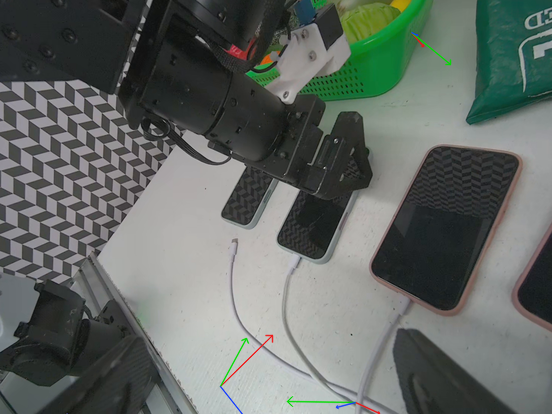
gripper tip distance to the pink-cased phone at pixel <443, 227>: 215 mm
